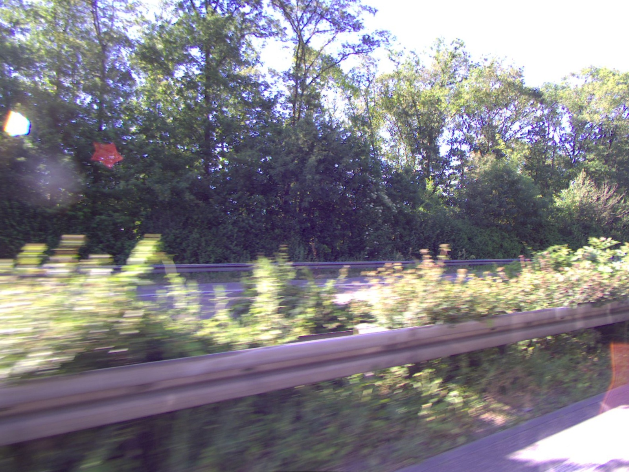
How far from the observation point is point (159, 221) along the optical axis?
18.0 metres

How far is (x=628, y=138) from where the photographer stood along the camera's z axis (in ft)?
169

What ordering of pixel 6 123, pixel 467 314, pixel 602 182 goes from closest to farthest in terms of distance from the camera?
pixel 467 314, pixel 6 123, pixel 602 182

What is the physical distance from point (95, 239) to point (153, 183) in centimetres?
337

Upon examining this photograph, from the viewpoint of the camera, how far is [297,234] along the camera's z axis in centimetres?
2138

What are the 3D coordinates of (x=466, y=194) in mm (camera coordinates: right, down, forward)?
(12307, -3246, 31530)

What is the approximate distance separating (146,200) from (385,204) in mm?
14163

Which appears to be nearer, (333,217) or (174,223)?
(174,223)

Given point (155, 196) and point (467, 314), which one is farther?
point (155, 196)

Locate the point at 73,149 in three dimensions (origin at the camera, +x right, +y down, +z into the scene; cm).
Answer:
(-1046, -361, 1665)

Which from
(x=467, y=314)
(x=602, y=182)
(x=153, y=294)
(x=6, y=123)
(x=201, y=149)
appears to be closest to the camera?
(x=467, y=314)

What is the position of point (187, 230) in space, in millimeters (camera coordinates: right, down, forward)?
(-6124, -260, 18519)

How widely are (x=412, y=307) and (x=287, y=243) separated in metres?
17.9

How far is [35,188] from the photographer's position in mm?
15714

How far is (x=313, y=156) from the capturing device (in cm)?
2060

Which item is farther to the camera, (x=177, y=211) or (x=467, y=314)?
(x=177, y=211)

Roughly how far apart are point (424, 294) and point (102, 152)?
698 inches

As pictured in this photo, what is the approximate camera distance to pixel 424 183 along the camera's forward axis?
42.9 meters

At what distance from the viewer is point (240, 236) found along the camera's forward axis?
19.5m

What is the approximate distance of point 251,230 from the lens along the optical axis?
791 inches

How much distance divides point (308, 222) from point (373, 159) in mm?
9460

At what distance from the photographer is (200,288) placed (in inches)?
528

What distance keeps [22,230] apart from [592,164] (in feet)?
188
